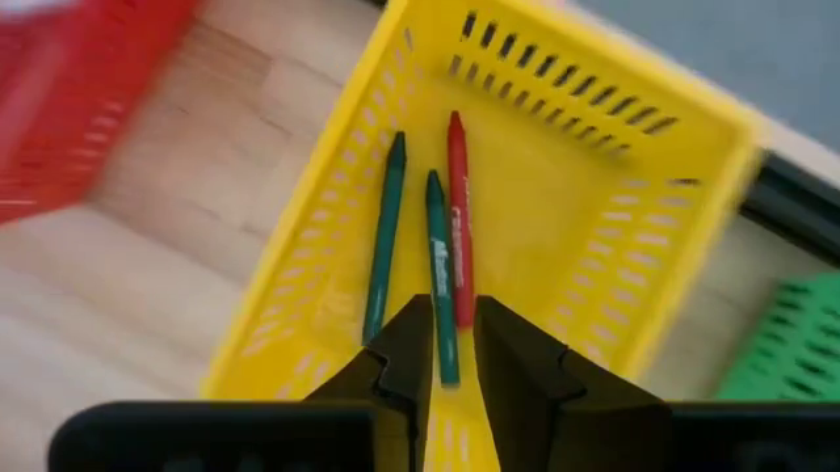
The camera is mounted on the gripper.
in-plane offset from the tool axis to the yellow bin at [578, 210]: Right: 57 millimetres, then up: 4 millimetres.
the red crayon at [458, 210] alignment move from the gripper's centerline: Right: 7 millimetres, then up: 5 millimetres.
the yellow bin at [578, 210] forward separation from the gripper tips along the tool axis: 74 millimetres.
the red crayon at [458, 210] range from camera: 173 millimetres.
